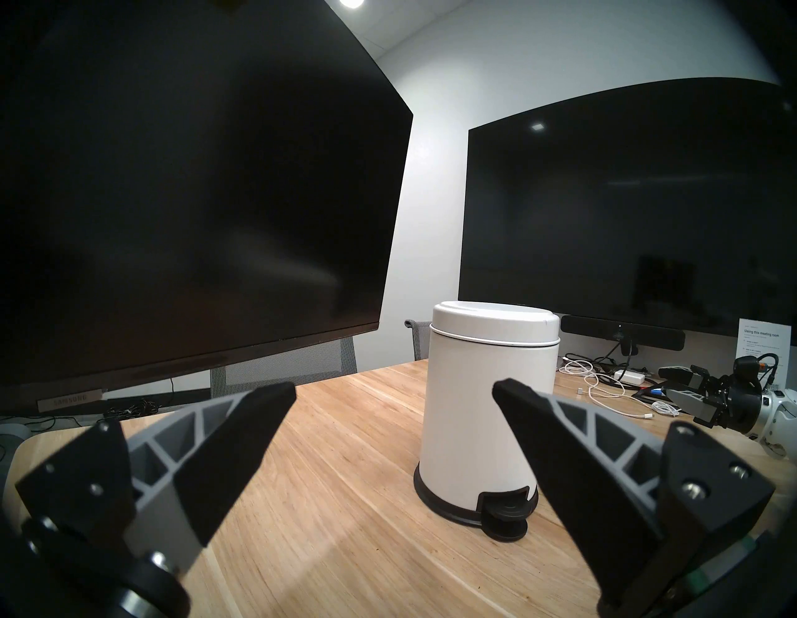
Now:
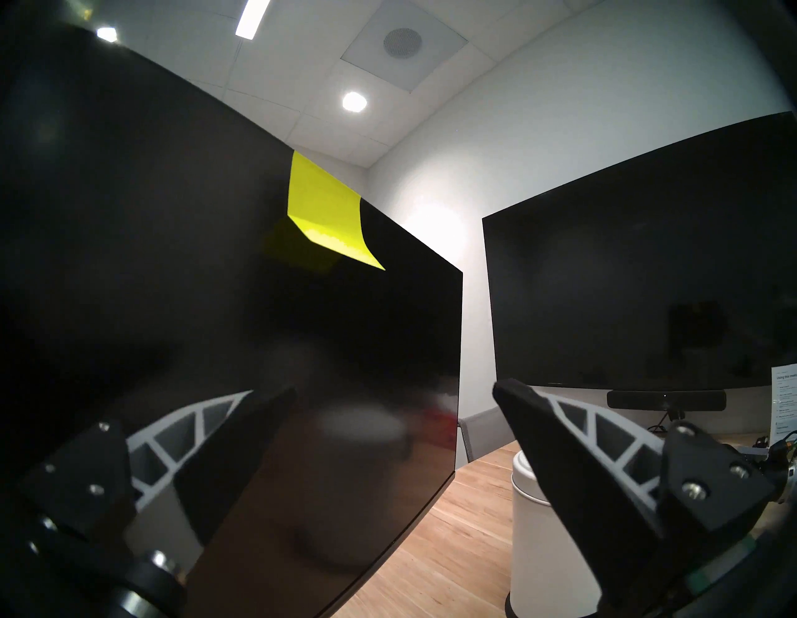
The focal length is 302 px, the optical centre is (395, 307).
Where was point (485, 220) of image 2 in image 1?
[471, 132]
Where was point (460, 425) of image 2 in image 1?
[411, 326]
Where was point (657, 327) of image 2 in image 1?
[623, 256]
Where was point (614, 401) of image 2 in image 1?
[567, 325]
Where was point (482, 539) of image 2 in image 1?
[408, 414]
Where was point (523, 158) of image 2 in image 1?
[520, 74]
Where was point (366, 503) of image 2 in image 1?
[238, 262]
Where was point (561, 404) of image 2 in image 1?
on the gripper
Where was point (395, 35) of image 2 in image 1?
out of view
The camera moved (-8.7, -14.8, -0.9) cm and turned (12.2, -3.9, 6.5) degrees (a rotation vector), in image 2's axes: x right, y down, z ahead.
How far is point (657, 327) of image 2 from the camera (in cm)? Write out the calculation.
Match in image 1: (623, 256)
Lens distortion: too large to triangulate
Depth by eye ≈ 103.8 cm
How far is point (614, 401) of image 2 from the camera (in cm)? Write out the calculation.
Match in image 1: (567, 325)
Lens distortion: too large to triangulate
Depth by eye ≈ 115.0 cm
